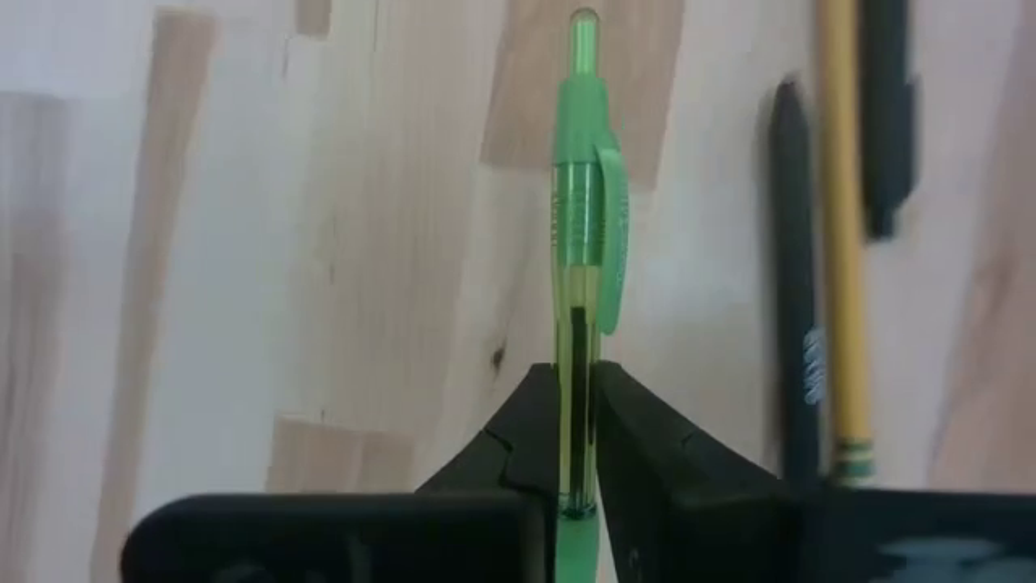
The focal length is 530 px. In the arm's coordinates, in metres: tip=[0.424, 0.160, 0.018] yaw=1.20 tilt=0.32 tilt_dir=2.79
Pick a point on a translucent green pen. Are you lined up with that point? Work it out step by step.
Translucent green pen: pixel (591, 200)
Going straight down, the gripper lands at: (559, 361)
Error right in the picture ≈ 0.003 m
Error up in the picture ≈ 0.037 m
Picture right, in the arm's axes = (cos(yaw), sin(yaw)) = (cos(1.20), sin(1.20)) = (0.362, 0.932)
Picture up, in the arm's axes = (-sin(yaw), cos(yaw)) = (-0.932, 0.362)
Move = error right * picture right + error up * picture up = 0.003 * (0.362, 0.932) + 0.037 * (-0.932, 0.362) = (-0.033, 0.016) m
Target = tip + move = (0.424, 0.160) + (-0.033, 0.016) = (0.391, 0.176) m
Distance to move = sqrt((-0.033)^2 + 0.016^2) = 0.037 m
Lined up (within 0.02 m)? 0.037 >= 0.02, so no
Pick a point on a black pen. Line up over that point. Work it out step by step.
Black pen: pixel (800, 337)
Going straight down, the gripper lands at: (559, 361)
Error right in the picture ≈ 0.062 m
Error up in the picture ≈ 0.007 m
Picture right, in the arm's axes = (cos(yaw), sin(yaw)) = (cos(1.20), sin(1.20)) = (0.362, 0.932)
Picture up, in the arm's axes = (-sin(yaw), cos(yaw)) = (-0.932, 0.362)
Move = error right * picture right + error up * picture up = 0.062 * (0.362, 0.932) + 0.007 * (-0.932, 0.362) = (0.016, 0.060) m
Target = tip + move = (0.424, 0.160) + (0.016, 0.060) = (0.440, 0.220) m
Distance to move = sqrt(0.016^2 + 0.060^2) = 0.062 m
Lined up before the move (within 0.02 m)? 0.062 >= 0.02, so no
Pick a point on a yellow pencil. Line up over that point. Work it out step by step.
Yellow pencil: pixel (839, 122)
Going straight down, the gripper lands at: (559, 361)
Error right in the picture ≈ 0.072 m
Error up in the picture ≈ 0.062 m
Picture right, in the arm's axes = (cos(yaw), sin(yaw)) = (cos(1.20), sin(1.20)) = (0.362, 0.932)
Picture up, in the arm's axes = (-sin(yaw), cos(yaw)) = (-0.932, 0.362)
Move = error right * picture right + error up * picture up = 0.072 * (0.362, 0.932) + 0.062 * (-0.932, 0.362) = (-0.032, 0.090) m
Target = tip + move = (0.424, 0.160) + (-0.032, 0.090) = (0.392, 0.250) m
Distance to move = sqrt((-0.032)^2 + 0.090^2) = 0.096 m
Lined up before the move (within 0.02 m)? 0.096 >= 0.02, so no
